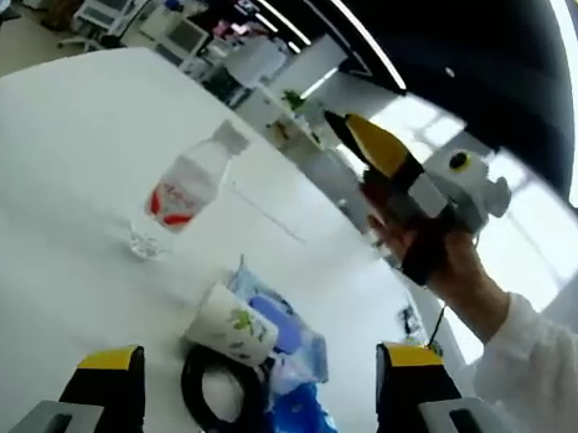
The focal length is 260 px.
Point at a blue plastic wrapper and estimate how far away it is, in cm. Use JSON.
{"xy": [302, 426], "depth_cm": 25.4}
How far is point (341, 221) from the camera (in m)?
1.22
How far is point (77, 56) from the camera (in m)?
0.40
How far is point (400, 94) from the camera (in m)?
3.73
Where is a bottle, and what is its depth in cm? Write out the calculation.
Pixel: (189, 185)
Edge pixels: (165, 172), (205, 206)
Apparent span = sqrt((205 - 165)^2 + (206 - 172)^2) = 52 px
True span ≈ 4.8 cm
Depth = focal length * true span / apparent span = 260 * 4.8 / 52 = 24.0 cm
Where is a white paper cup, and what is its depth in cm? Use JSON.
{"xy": [227, 326], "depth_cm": 22.9}
